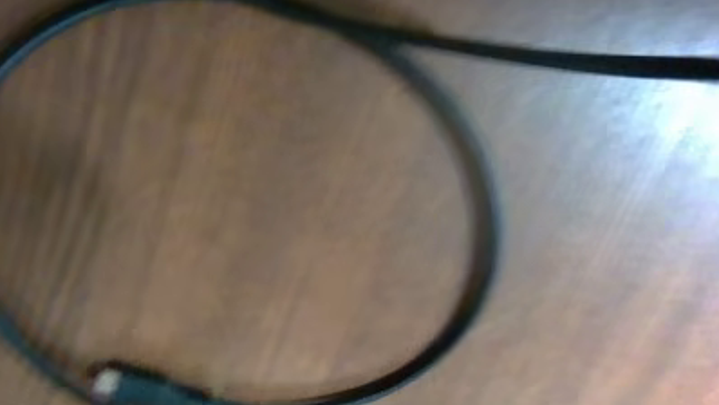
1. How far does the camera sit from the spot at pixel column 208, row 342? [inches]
The camera is 8.9 inches from the spot at pixel column 208, row 342.
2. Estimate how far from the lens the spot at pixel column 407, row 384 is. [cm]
That's 24.7 centimetres.
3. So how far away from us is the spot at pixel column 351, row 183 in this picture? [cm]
About 21.5 centimetres.
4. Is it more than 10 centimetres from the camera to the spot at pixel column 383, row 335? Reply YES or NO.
YES.
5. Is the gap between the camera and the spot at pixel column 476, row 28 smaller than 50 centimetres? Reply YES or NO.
YES.
